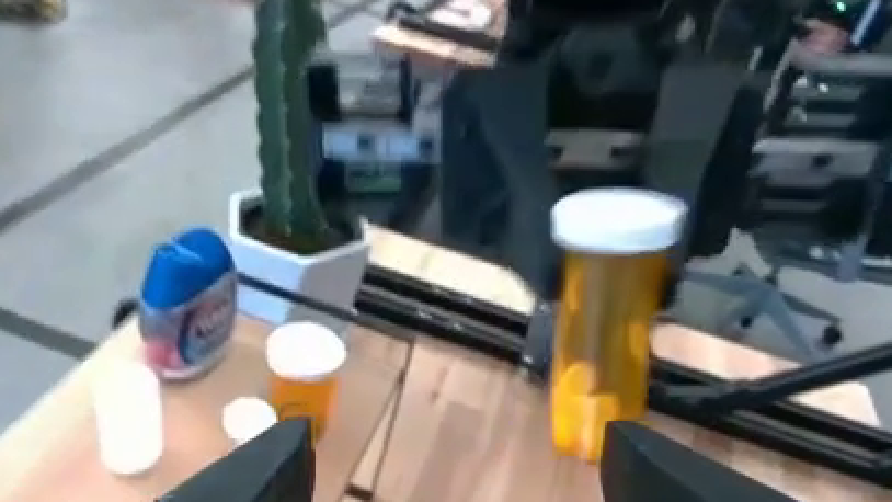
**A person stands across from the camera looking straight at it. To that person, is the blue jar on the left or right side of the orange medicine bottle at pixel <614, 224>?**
right

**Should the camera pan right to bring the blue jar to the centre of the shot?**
no

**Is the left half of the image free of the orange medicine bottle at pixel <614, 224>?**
yes

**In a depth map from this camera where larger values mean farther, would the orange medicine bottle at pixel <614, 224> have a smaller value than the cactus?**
yes

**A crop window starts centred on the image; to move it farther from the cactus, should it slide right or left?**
right

